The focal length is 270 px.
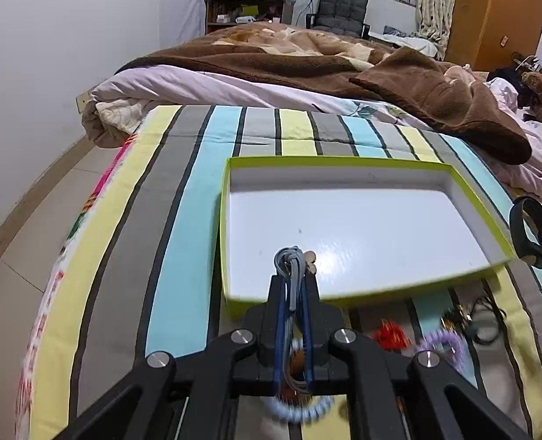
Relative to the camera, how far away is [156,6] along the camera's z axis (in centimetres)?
123.5

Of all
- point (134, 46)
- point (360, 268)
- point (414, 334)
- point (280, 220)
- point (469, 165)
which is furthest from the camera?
point (134, 46)

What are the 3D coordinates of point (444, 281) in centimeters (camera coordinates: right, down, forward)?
(13.5, 5.0, 17.9)

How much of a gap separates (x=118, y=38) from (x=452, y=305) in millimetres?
1719

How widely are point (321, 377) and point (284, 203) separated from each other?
20.9 centimetres

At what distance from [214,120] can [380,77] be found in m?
0.52

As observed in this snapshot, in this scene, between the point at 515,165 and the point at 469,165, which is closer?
the point at 469,165

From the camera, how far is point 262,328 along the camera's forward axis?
0.263 ft

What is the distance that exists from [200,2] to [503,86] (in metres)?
2.24

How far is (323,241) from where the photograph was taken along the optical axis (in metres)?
0.23

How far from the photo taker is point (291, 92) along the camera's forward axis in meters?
0.54

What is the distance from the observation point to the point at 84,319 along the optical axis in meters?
0.16

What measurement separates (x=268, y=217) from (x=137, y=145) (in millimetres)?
209

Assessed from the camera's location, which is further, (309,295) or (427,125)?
(427,125)

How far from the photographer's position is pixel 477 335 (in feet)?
0.55

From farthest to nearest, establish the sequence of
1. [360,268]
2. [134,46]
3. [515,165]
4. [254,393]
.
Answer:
[134,46]
[515,165]
[360,268]
[254,393]

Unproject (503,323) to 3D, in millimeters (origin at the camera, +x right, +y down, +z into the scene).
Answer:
(219, 102, 173)

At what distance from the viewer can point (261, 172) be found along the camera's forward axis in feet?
0.89

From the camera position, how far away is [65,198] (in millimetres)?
951

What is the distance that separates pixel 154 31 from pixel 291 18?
1347 millimetres

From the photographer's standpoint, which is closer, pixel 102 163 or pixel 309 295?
pixel 309 295

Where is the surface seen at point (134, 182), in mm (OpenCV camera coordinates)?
(-152, -41, 272)

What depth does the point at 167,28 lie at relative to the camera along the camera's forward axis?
1461mm
